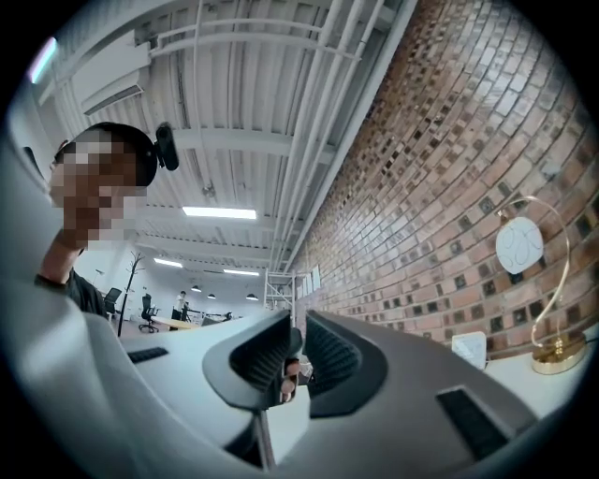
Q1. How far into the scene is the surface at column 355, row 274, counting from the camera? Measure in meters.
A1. 0.99 meters

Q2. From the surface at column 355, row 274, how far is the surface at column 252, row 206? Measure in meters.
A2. 2.23 meters

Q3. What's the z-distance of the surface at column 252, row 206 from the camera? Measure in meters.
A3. 2.57 meters

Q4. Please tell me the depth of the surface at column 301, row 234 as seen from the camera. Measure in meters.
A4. 2.70 meters

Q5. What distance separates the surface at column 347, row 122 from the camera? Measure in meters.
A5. 1.39 meters

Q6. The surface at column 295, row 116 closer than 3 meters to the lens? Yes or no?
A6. yes

